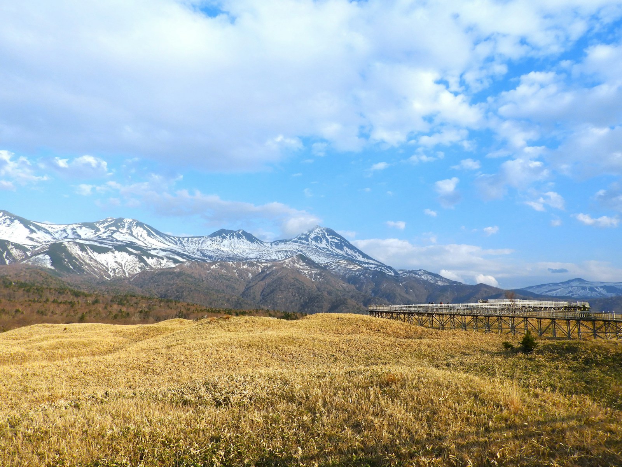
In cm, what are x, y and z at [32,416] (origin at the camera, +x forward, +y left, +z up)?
(1171, 974, -638)

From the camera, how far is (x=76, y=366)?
26406 millimetres

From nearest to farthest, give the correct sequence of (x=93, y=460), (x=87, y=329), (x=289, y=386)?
(x=93, y=460), (x=289, y=386), (x=87, y=329)

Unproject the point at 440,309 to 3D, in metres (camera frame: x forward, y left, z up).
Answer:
(62.03, -23.99, -14.06)

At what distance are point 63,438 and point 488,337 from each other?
44421mm

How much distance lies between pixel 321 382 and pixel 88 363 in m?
22.8

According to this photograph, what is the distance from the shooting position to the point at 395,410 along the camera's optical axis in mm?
10805

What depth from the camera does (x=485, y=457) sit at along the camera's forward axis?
7.82m

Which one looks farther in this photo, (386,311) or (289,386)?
(386,311)

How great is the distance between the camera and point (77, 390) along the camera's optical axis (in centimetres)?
1970

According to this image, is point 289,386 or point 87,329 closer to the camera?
point 289,386

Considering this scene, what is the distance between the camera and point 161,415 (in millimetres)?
11320

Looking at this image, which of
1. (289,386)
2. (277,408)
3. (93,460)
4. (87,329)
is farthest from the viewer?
(87,329)

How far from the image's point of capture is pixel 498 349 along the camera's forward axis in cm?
3209

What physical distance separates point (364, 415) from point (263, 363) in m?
19.0

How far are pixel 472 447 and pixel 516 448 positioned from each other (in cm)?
105

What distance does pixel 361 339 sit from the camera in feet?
130

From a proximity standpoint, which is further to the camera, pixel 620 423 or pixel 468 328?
pixel 468 328

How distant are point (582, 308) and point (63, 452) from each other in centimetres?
8948

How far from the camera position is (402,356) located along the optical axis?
29562 mm

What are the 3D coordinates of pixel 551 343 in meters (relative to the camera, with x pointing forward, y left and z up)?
(30.06, -21.56, -9.88)

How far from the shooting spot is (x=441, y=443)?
28.2ft

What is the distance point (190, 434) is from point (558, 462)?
30.7 ft
